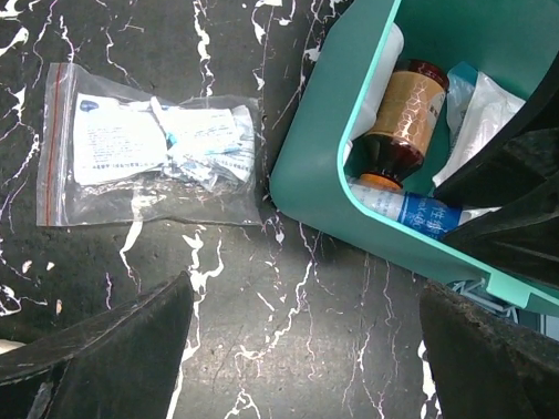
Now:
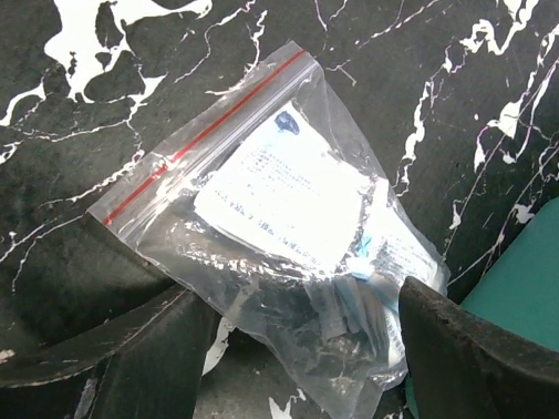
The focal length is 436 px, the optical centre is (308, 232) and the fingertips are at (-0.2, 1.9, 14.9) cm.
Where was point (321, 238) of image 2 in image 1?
[147, 149]
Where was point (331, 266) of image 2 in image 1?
[164, 158]
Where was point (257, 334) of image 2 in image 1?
[156, 216]
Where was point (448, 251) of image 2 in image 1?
[264, 105]
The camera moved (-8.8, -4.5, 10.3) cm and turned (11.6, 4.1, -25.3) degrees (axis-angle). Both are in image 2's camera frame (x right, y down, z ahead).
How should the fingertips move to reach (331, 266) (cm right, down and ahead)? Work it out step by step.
In image 1: (164, 158)
Lens distortion: small
Without the rotation = (164, 158) rotated by (-11.6, -4.1, 25.3) degrees = (161, 183)
Parallax in x = 161 − 331 = -170 px
Pixels from centre = 161 − 308 = -147 px
Depth = (focal length × move right − pixels from centre × move ahead) / parallax = (436 × (-8.8) − (-147) × 10.3) / (-170) = (-3836.8 − (-1514.1)) / (-170) = -2322.7 / (-170) = 13.7 cm
Right of the camera = (x − centre x) × depth / focal length = (331 − 308) × 13.7 / 436 = 0.7 cm
Down from the camera = (y − centre y) × depth / focal length = (266 − 232) × 13.7 / 436 = 1.1 cm
From the fingertips = (right, down, depth) − fingertips = (0.7, 1.1, 13.7) − (-0.2, 1.9, 14.9) = (0.9, -0.8, -1.2) cm
Between the fingers? maybe
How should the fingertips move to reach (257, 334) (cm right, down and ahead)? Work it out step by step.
In image 1: (156, 216)
Lens distortion: small
Without the rotation = (156, 216) rotated by (-11.6, -4.1, 25.3) degrees = (124, 230)
Parallax in x = 124 − 257 = -133 px
Pixels from centre = 124 − 308 = -184 px
Depth = (focal length × move right − pixels from centre × move ahead) / parallax = (436 × (-8.8) − (-184) × 10.3) / (-133) = (-3836.8 − (-1895.2)) / (-133) = -1941.6 / (-133) = 14.6 cm
Right of the camera = (x − centre x) × depth / focal length = (257 − 308) × 14.6 / 436 = -1.7 cm
Down from the camera = (y − centre y) × depth / focal length = (334 − 232) × 14.6 / 436 = 3.4 cm
From the fingertips = (right, down, depth) − fingertips = (-1.7, 3.4, 14.6) − (-0.2, 1.9, 14.9) = (-1.5, 1.5, -0.3) cm
Between the fingers? yes
